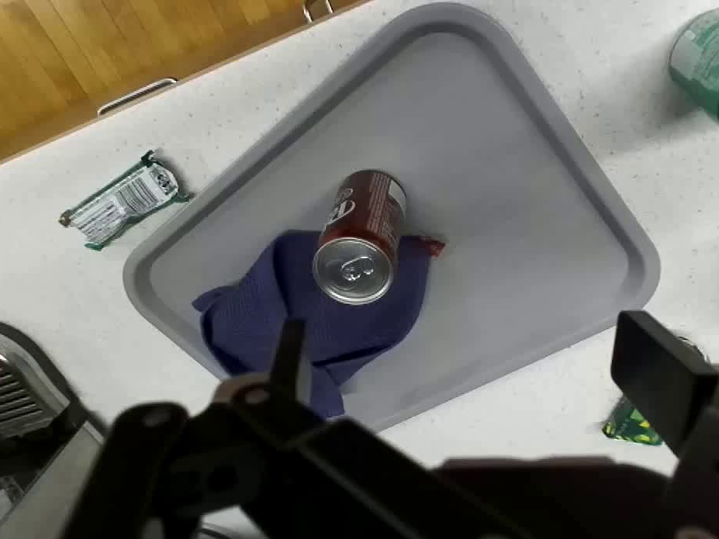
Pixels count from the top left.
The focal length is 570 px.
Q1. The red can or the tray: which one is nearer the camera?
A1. The red can.

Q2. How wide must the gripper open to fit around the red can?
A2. About 5.2 centimetres.

